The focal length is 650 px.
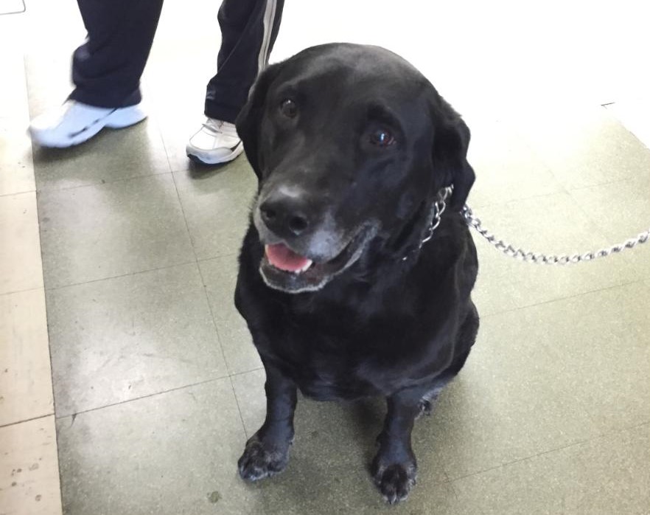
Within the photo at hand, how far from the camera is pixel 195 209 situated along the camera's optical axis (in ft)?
7.05

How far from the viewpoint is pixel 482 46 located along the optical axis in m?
3.01

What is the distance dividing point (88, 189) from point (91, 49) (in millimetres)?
489

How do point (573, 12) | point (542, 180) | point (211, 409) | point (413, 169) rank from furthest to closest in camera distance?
point (573, 12), point (542, 180), point (211, 409), point (413, 169)

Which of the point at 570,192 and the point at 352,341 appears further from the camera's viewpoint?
the point at 570,192

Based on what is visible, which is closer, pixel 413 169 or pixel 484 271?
pixel 413 169

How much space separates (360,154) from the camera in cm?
102

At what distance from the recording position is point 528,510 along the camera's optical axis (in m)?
1.52

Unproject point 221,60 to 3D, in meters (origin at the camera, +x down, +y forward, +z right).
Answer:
(-0.70, 2.28, -0.37)

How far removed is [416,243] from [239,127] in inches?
15.6

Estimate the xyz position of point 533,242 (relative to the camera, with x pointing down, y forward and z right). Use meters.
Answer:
(-0.05, 2.13, 0.69)

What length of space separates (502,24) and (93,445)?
271cm

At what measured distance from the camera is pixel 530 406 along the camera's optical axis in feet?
5.61

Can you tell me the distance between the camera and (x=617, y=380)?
178 cm

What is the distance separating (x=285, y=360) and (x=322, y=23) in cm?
216

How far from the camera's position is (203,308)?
1.87 meters

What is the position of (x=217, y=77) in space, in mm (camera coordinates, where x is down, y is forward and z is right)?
(-633, 2270, -377)

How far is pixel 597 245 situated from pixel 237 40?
1.39 m

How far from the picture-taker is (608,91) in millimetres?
2785

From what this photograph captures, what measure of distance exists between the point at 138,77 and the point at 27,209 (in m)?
0.63

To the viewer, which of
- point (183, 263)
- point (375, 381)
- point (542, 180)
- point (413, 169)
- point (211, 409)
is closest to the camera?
point (413, 169)

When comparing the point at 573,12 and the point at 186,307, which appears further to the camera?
the point at 573,12

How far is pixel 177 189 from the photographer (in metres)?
2.22
